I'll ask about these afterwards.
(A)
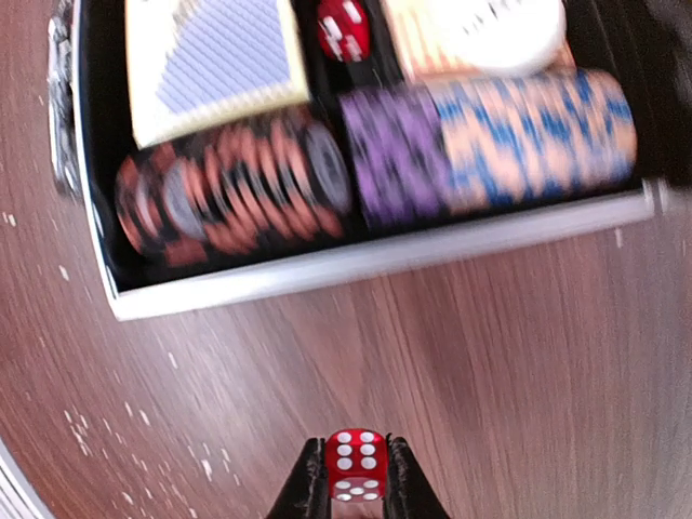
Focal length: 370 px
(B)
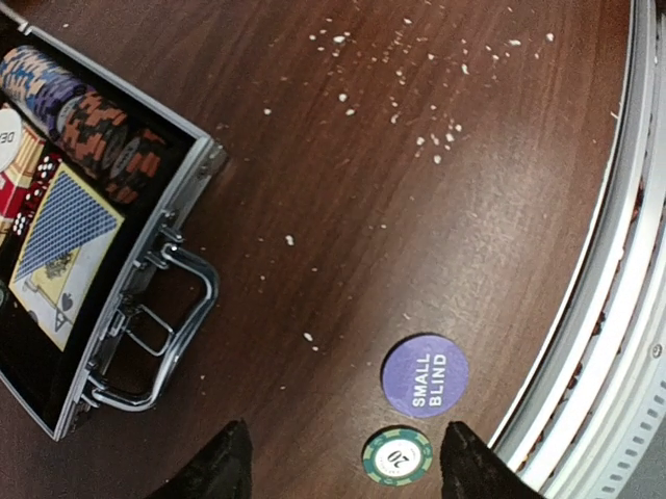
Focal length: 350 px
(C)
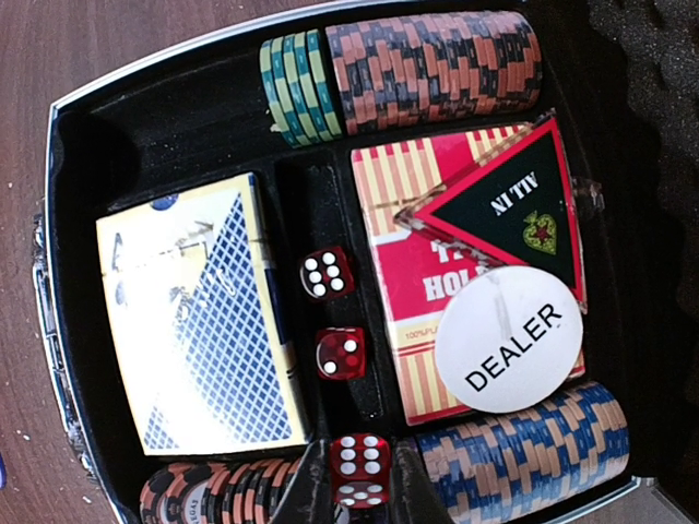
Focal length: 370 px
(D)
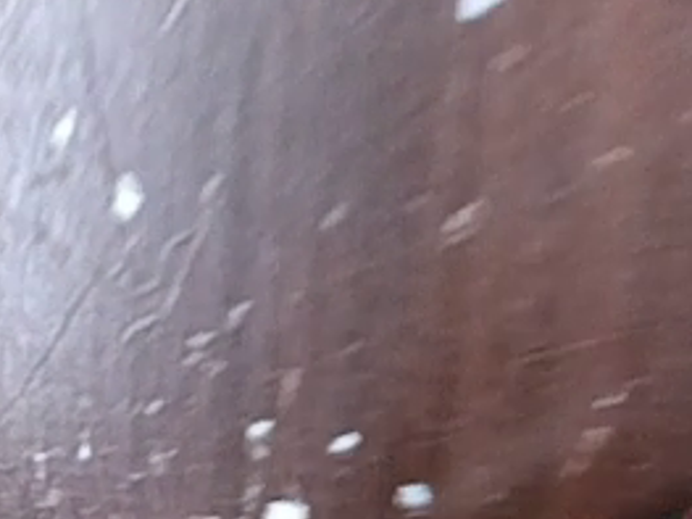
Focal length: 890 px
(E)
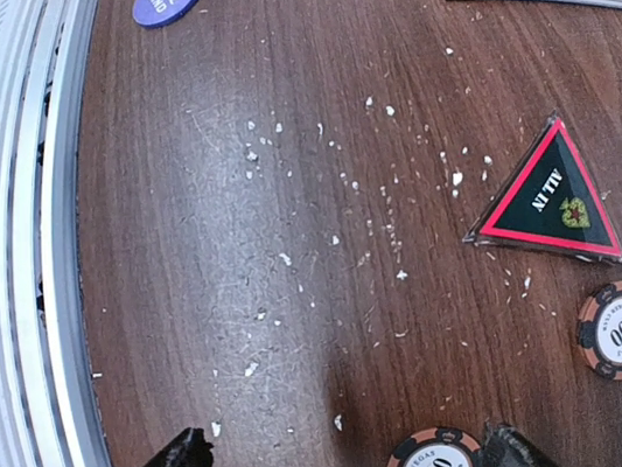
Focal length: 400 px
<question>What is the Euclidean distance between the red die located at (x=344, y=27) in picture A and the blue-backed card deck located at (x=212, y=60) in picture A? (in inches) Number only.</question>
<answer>1.8</answer>
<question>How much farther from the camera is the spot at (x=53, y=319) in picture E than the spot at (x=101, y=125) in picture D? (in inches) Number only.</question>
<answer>3.5</answer>
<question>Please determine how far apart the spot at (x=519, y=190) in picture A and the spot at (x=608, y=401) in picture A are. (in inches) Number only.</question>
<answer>5.5</answer>
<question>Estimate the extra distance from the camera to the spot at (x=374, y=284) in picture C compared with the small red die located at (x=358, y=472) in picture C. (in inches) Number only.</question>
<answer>1.5</answer>
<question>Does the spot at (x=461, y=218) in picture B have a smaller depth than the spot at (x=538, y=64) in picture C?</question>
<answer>no</answer>
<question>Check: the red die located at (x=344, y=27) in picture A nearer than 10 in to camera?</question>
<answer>yes</answer>
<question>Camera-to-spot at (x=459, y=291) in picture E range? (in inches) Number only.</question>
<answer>5.6</answer>
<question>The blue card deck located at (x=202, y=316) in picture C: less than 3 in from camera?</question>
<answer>no</answer>
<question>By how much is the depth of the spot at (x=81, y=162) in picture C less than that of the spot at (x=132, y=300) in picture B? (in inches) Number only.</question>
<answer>1.8</answer>
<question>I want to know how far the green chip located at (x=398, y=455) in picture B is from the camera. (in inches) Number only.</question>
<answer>6.8</answer>
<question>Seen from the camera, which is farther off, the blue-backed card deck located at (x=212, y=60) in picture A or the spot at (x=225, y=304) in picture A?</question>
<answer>spot at (x=225, y=304) in picture A</answer>
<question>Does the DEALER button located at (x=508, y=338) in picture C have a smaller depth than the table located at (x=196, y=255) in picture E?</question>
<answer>yes</answer>
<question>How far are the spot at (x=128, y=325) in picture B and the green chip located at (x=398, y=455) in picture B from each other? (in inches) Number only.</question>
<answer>6.4</answer>
